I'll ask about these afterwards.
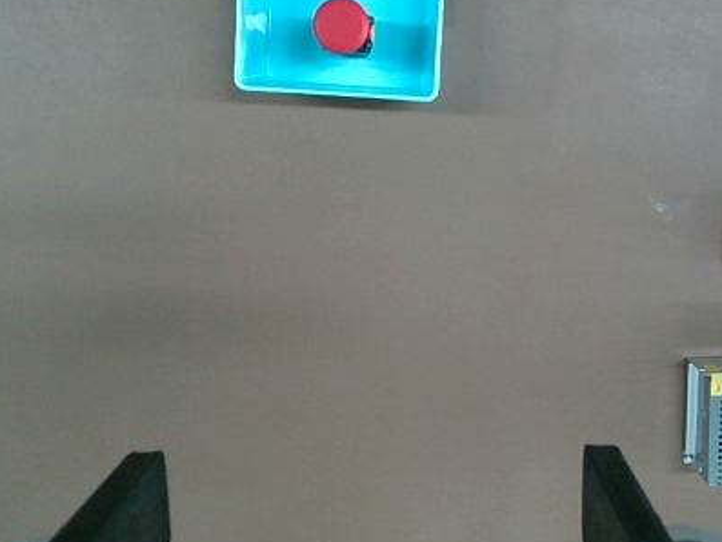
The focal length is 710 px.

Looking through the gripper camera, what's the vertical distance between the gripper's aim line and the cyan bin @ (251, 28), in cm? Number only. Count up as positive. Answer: 15.6
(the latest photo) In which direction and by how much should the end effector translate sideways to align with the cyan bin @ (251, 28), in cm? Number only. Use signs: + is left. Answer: 11.6
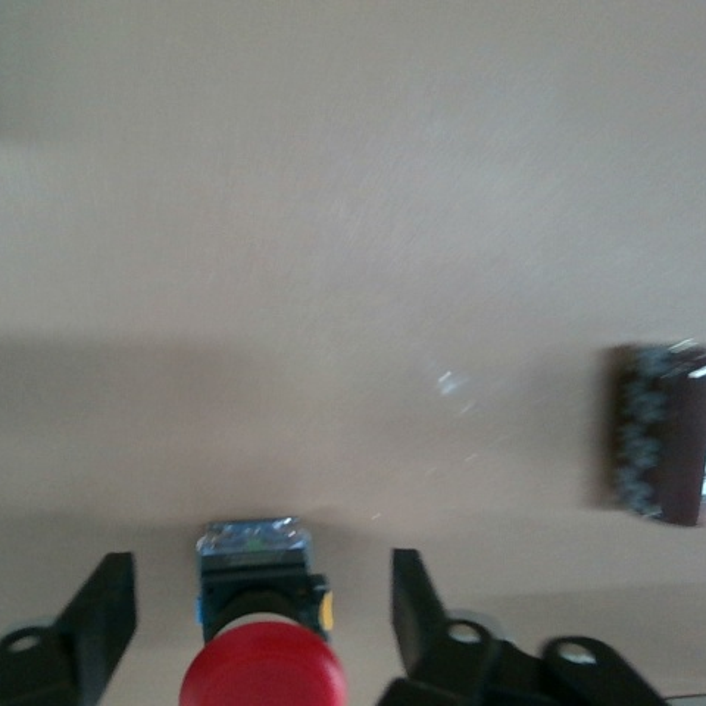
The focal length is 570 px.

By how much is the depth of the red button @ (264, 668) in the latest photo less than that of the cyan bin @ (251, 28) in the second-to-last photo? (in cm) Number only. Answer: 39.0
